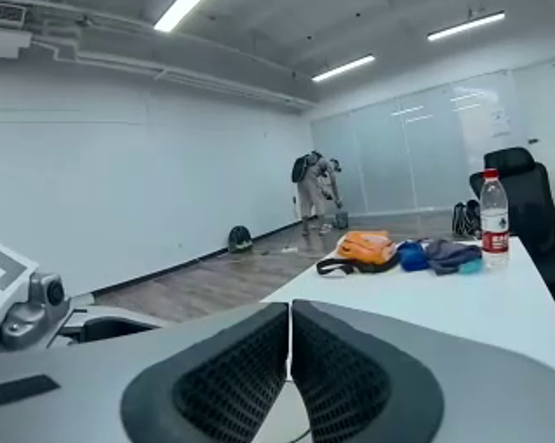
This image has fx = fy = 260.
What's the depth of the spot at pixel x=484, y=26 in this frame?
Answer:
3.09 m.
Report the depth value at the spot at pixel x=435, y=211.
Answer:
4.47 m.
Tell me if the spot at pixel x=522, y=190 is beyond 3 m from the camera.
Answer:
Nope.
